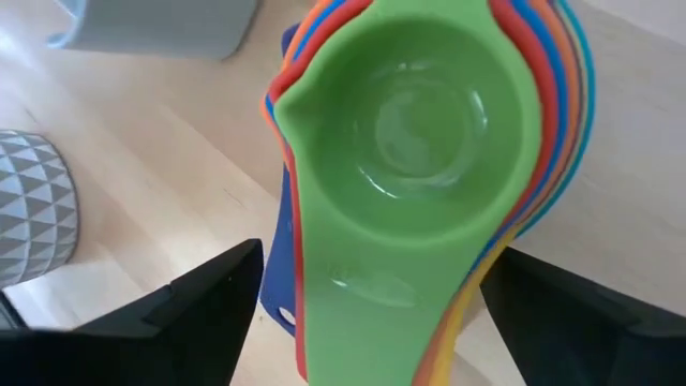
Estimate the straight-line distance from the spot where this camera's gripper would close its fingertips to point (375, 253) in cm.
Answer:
3.6

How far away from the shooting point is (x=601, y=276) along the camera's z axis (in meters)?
0.126

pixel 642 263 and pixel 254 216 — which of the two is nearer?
pixel 642 263

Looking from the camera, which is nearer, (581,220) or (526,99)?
(526,99)

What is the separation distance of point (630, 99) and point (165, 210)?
247 mm

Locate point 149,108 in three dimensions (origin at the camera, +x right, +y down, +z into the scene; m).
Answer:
(-0.125, -0.054, 0.225)

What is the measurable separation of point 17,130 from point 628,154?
1.364 feet

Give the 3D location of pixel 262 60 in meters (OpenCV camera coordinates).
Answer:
(-0.040, -0.066, 0.174)

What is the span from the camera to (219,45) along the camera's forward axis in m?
0.175

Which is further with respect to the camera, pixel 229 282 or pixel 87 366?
pixel 229 282

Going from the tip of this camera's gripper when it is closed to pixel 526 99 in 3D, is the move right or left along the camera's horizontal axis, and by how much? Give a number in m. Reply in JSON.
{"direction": "right", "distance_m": 0.023}

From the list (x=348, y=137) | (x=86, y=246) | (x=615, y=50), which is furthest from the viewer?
(x=86, y=246)

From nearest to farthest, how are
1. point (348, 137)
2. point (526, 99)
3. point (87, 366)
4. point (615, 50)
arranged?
point (87, 366), point (526, 99), point (348, 137), point (615, 50)

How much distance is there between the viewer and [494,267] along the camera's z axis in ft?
0.319

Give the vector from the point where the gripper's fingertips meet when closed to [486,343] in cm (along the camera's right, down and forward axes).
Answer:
(5.3, 4.7, 4.1)

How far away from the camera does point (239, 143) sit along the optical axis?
0.187m

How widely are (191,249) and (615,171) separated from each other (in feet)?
0.724

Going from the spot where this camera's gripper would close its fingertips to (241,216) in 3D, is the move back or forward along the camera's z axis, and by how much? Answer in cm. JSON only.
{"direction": "forward", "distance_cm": 8.5}

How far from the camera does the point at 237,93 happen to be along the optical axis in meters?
0.184

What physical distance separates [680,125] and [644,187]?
0.021 m

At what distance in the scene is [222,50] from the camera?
180mm

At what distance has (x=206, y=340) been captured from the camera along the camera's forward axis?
0.225 ft

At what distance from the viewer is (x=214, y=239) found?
0.208 meters

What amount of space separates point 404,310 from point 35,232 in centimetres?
31.1

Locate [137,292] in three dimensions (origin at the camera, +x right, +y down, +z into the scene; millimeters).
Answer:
(-158, 77, 267)

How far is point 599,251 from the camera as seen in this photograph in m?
0.125

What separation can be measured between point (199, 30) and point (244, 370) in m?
0.199
